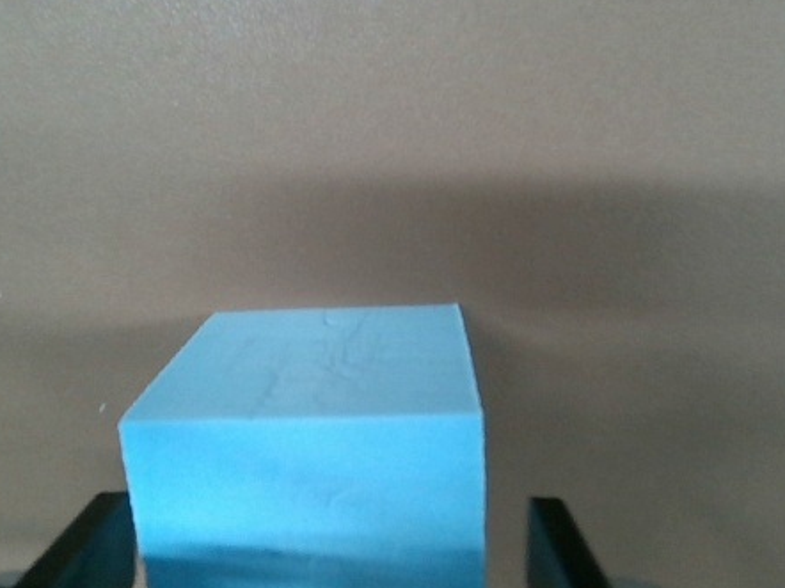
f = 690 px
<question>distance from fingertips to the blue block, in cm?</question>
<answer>6.1</answer>
